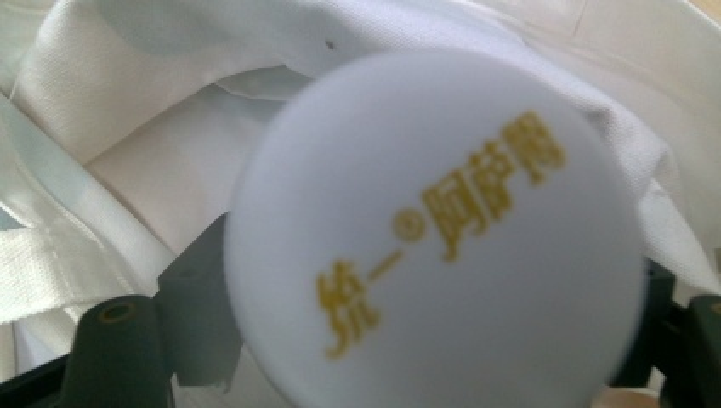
Distance of point [682, 118] from the lens, in centimetres?
13.0 cm
In this picture, how far from the camera is point [131, 160], in centimetres?
19.8 cm
Find the distance between point [689, 182] and the camera. Give it in centimetres.
13.2 cm
How much farther away does point [82, 179] sit than point [594, 107], in centimetres?
4.4 cm
